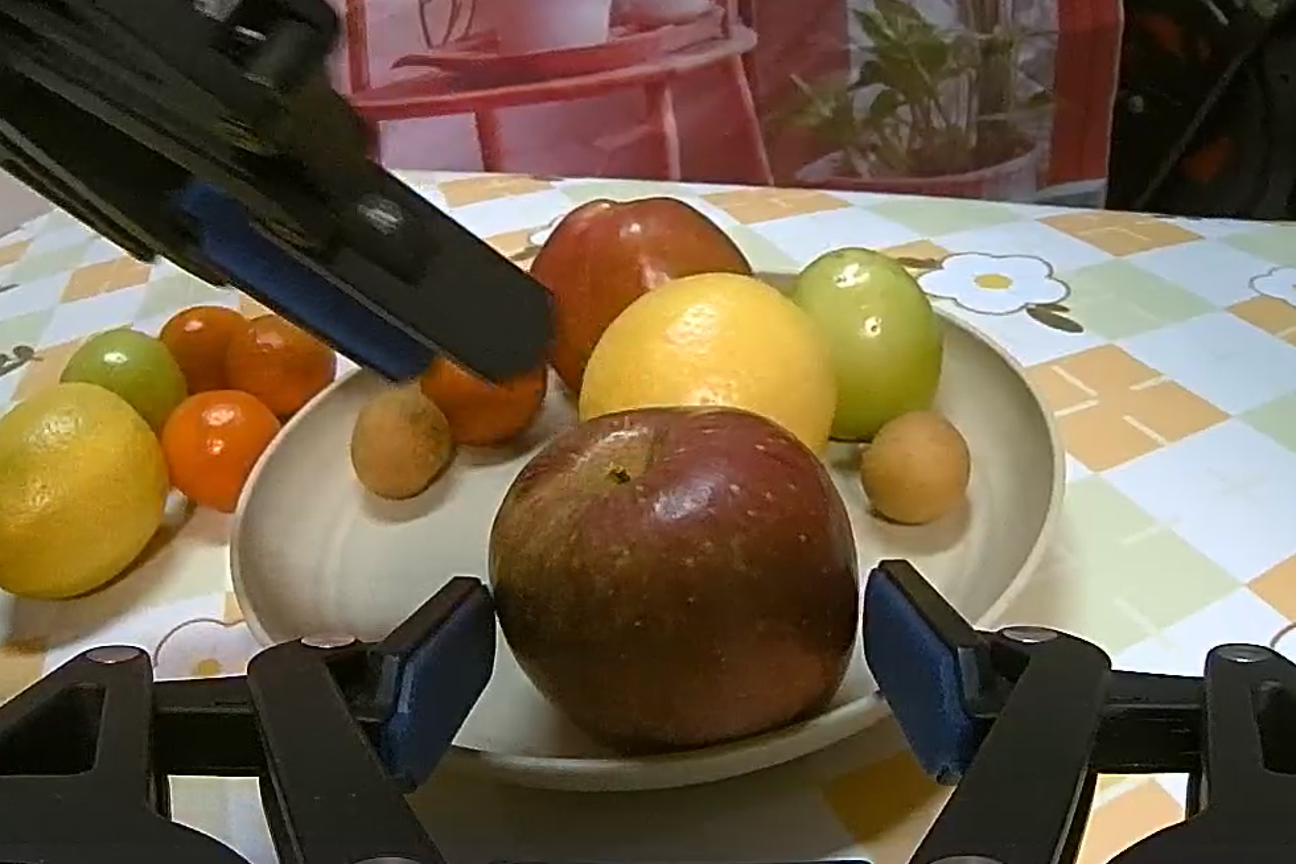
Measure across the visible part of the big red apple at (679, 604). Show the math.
Physical span ≈ 4.9 cm
Edges: (644, 409), (705, 744)
Span in the image = √((705 - 644)² + (744 - 409)²) = 341 px
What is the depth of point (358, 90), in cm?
93.2
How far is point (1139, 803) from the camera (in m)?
0.145
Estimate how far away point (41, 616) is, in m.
0.230
